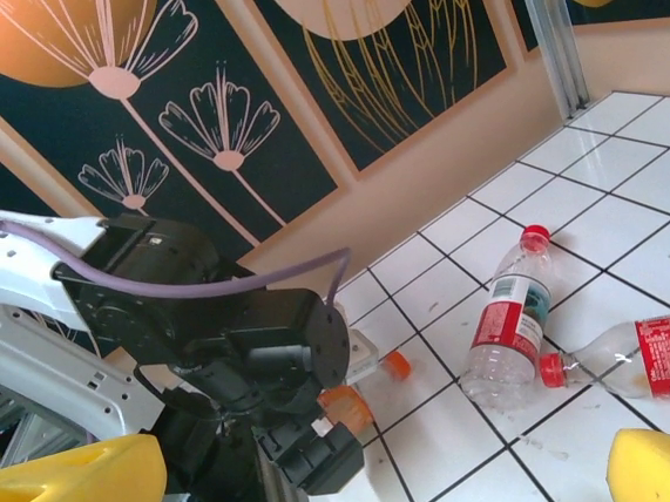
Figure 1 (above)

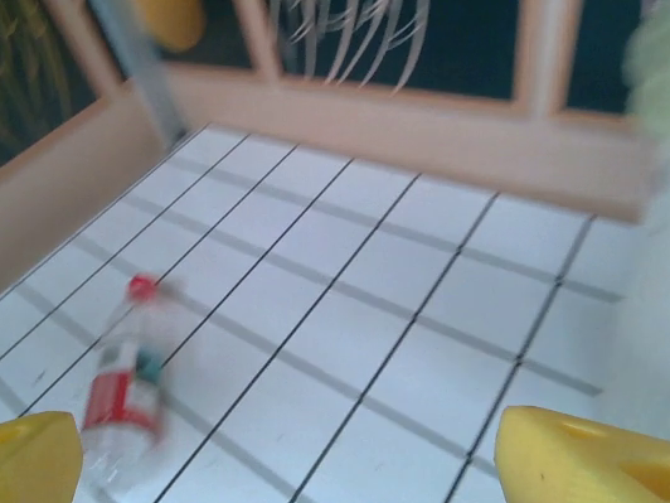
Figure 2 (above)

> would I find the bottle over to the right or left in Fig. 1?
Right
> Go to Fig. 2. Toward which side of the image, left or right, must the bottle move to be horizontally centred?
Right
